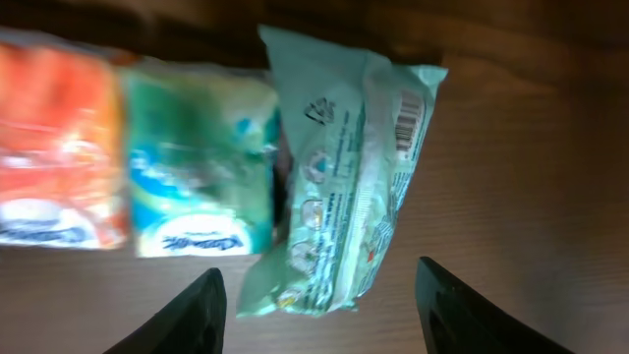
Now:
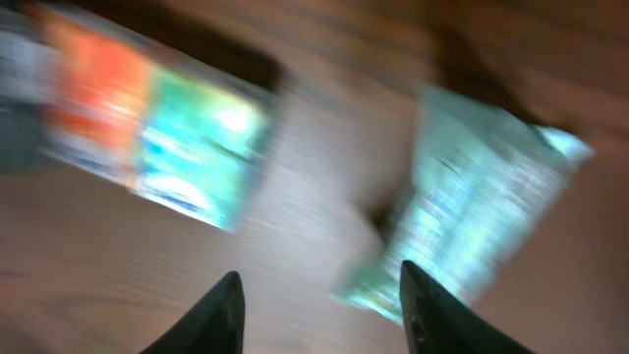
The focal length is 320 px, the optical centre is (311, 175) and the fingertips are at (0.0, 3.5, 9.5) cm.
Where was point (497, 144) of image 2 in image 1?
[371, 88]
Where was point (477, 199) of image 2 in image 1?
[367, 155]
